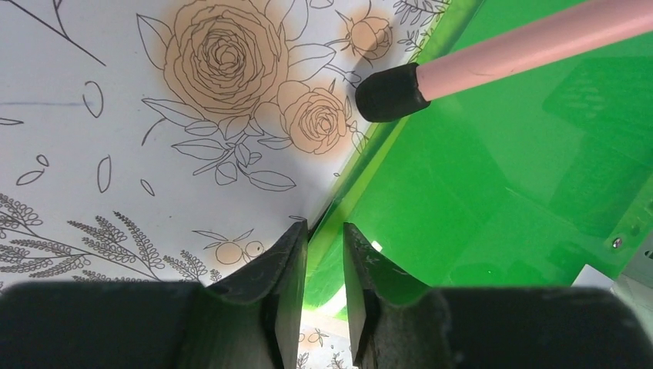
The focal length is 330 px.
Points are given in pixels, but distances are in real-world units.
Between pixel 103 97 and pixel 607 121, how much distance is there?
0.253 meters

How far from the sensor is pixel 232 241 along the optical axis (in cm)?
14.0

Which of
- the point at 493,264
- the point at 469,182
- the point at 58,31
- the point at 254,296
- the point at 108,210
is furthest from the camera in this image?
the point at 493,264

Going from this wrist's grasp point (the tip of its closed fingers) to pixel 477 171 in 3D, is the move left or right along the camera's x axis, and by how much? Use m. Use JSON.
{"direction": "right", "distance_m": 0.079}

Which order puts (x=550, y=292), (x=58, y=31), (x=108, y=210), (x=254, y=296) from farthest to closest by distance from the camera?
(x=108, y=210)
(x=58, y=31)
(x=254, y=296)
(x=550, y=292)

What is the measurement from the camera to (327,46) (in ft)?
0.411

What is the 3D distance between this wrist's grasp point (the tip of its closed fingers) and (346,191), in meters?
0.020

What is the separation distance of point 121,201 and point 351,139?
0.092 m

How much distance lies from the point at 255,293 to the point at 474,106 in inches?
5.38

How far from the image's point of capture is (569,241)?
216 mm

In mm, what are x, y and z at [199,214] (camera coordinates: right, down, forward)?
(-50, 10, 129)

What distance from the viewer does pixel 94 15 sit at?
0.309ft

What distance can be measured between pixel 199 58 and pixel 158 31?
13mm

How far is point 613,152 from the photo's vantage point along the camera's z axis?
0.669 feet

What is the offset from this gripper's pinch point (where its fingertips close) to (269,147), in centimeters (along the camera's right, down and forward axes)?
(-2.1, -3.5, -1.8)

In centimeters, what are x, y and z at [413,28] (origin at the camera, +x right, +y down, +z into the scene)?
(3.5, -6.7, 13.7)

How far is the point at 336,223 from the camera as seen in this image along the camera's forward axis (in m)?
0.153

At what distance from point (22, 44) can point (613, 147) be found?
0.284 meters

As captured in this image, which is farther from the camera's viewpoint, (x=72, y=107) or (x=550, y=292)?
(x=72, y=107)

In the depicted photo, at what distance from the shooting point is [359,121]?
0.470 feet

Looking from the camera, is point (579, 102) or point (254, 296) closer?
point (254, 296)

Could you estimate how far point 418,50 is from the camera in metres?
0.142

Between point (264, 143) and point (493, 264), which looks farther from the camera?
point (493, 264)

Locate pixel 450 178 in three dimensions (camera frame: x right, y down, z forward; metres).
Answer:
(0.062, -0.005, 0.167)

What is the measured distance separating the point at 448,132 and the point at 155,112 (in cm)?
12.4

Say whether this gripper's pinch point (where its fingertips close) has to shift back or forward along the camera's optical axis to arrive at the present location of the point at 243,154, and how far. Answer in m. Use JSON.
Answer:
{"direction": "back", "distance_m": 0.022}

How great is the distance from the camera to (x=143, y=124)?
4.32 inches
